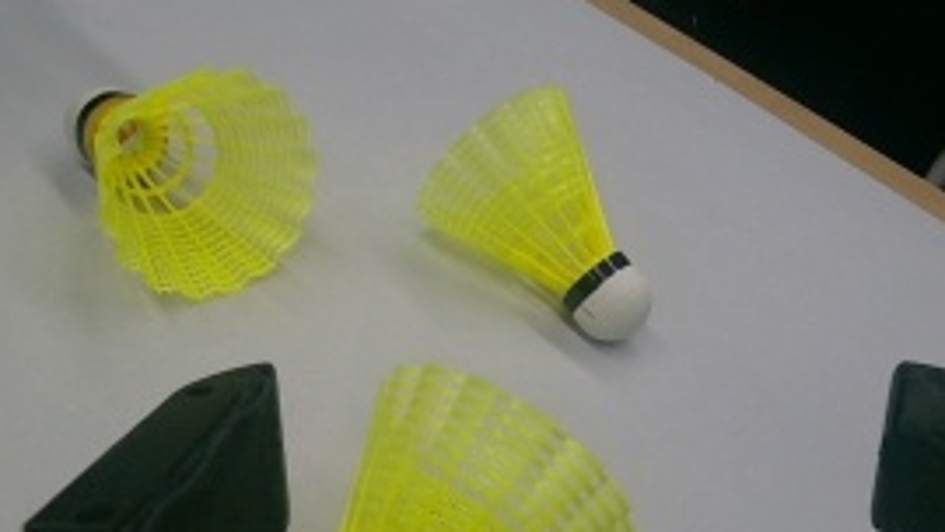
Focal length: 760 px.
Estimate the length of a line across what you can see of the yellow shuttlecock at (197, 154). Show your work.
Actual size ≈ 6.1 cm
Edge pixels: (180, 79), (228, 290)
Apparent size = √((228 − 180)² + (290 − 79)²) = 216 px
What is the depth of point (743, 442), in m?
0.247
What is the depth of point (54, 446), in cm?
17.9
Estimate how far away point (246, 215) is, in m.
0.239
